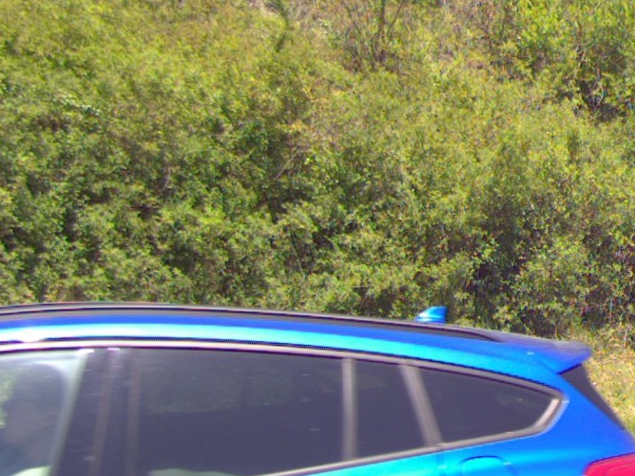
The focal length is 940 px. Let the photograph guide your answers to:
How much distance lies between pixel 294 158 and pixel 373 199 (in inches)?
59.4

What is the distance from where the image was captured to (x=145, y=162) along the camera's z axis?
12645 millimetres

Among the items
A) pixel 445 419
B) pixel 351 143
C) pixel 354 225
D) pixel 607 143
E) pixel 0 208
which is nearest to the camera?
pixel 445 419

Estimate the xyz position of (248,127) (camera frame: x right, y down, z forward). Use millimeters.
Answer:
(-835, -1389, 13141)

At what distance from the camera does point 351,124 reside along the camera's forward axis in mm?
14142

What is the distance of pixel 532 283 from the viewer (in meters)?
13.2

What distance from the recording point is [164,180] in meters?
12.7

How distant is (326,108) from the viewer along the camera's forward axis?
14.7 metres

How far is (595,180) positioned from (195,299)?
615 centimetres

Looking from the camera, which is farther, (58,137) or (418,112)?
(418,112)

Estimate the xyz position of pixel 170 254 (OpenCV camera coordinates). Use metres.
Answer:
(-1.76, 0.21, 12.65)

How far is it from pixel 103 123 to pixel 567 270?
22.1 ft

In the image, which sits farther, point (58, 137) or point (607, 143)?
point (607, 143)

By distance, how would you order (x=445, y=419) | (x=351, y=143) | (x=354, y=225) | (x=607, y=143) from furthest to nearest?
(x=607, y=143)
(x=351, y=143)
(x=354, y=225)
(x=445, y=419)

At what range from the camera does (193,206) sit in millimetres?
12694

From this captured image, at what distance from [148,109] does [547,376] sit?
37.3ft

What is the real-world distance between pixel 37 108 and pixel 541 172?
6588 mm

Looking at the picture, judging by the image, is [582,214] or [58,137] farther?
[582,214]

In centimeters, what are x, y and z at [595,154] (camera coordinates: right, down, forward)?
(444, -134, 1472)

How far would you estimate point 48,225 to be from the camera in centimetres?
1230

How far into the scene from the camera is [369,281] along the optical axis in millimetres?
12582

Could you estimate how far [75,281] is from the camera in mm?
12272

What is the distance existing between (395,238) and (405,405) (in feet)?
30.4
